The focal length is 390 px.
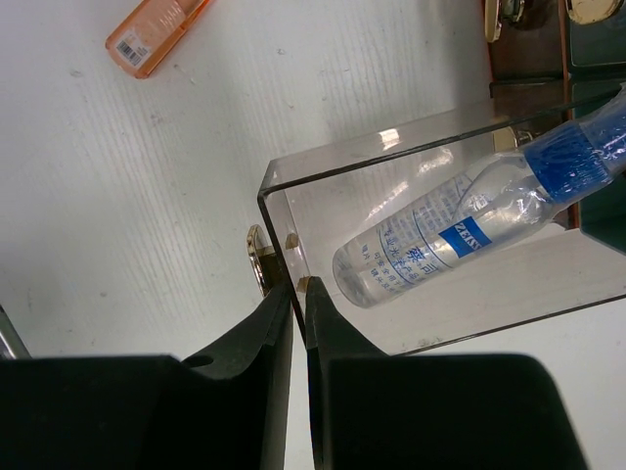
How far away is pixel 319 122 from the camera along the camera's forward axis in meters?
0.249

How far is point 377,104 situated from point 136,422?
0.804 feet

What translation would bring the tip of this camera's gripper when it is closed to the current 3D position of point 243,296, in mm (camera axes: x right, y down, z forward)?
(-48, 24, 139)

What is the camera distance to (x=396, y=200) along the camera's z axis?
264 mm

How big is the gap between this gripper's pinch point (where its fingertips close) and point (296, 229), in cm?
12.3

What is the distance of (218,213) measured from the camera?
26.5cm

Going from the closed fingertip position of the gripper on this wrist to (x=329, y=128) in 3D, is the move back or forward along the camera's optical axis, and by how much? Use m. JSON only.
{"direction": "forward", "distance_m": 0.101}

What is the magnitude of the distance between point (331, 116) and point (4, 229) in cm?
23.2

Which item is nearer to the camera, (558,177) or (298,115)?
(558,177)

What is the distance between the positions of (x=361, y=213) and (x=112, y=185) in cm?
16.7

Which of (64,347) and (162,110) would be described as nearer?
(162,110)

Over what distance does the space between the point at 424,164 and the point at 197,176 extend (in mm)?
151

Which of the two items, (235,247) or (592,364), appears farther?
(592,364)

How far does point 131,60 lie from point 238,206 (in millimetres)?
106

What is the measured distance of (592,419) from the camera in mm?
356

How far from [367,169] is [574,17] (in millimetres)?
137

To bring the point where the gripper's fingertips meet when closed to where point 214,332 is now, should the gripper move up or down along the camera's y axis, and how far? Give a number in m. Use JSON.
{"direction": "down", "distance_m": 0.054}

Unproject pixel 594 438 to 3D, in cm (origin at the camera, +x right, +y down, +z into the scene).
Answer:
(26.6, 19.1, 36.4)

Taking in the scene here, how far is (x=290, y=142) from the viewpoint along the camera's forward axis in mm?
252

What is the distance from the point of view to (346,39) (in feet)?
0.765

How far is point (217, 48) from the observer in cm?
23.0

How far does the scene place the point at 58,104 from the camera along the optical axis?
9.23 inches

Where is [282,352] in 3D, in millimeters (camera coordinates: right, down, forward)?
(-7, 24, 80)

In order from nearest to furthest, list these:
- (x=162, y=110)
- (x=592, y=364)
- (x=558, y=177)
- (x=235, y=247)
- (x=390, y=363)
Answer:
(x=390, y=363)
(x=558, y=177)
(x=162, y=110)
(x=235, y=247)
(x=592, y=364)

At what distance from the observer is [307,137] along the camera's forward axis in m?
0.252

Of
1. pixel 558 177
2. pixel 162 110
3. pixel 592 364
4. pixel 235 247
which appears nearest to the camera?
pixel 558 177

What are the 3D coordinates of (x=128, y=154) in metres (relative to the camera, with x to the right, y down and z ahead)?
(-0.120, -0.054, 0.247)
